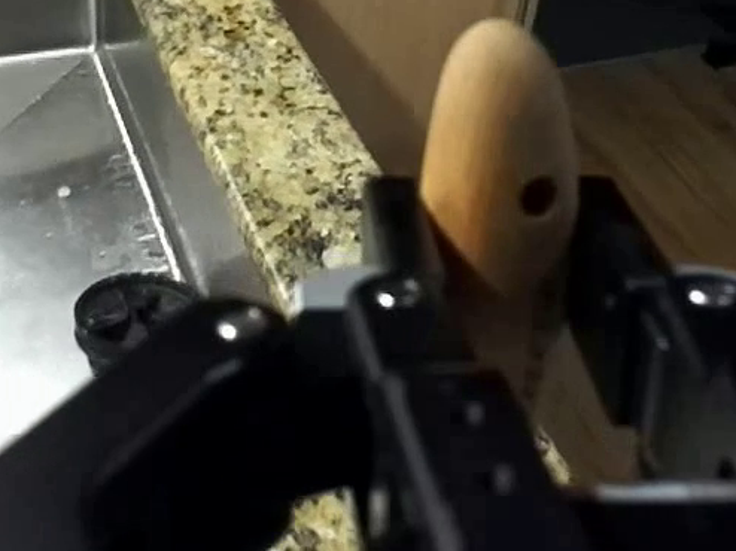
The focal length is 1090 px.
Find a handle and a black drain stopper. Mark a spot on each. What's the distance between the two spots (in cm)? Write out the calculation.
Handle: at (504, 155), depth ≈ 15.3 cm
Black drain stopper: at (133, 301), depth ≈ 72.6 cm
Gap across the image ≈ 17.2 cm
Depth gap = 72.6 − 15.3 = 57.3 cm
Straight-line distance = √(gap across the image² + depth gap²) = √(17.2² + 57.3²) = 59.8 cm
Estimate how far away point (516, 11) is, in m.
1.459
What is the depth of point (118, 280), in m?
0.740
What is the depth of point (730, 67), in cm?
231.7
